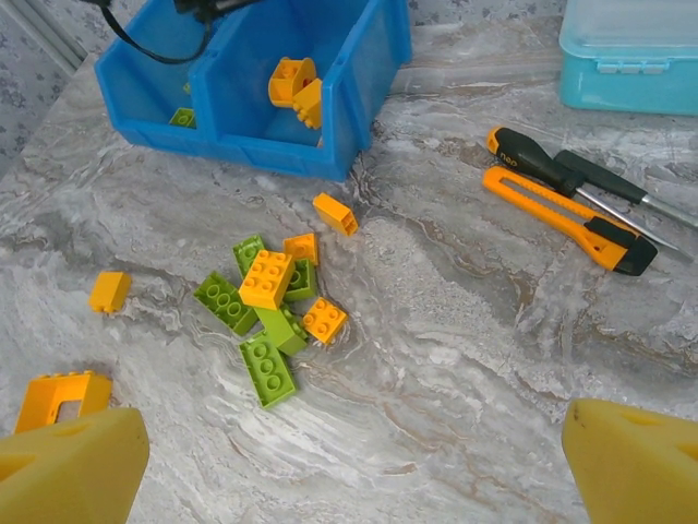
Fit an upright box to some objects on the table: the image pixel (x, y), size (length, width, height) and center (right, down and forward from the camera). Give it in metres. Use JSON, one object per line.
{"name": "orange utility knife", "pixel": [613, 246], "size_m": [0.149, 0.038, 0.017], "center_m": [0.182, -0.039, 0.363]}

